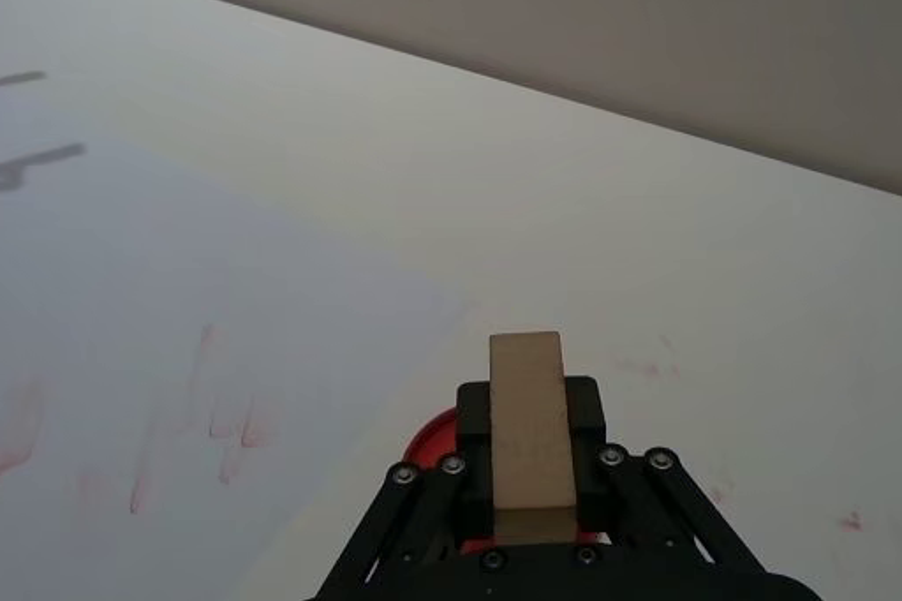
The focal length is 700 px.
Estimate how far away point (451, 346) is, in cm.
27.1
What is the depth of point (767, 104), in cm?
39.0
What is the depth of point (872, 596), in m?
0.217
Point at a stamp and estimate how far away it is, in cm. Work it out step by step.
Pixel: (529, 436)
Edges: (492, 439), (569, 436)
Apparent size = √((569 - 492)² + (439 - 436)²) = 77 px
Actual size ≈ 1.7 cm
Depth = focal length × actual size / apparent size = 700 × 1.7 / 77 = 15.5 cm
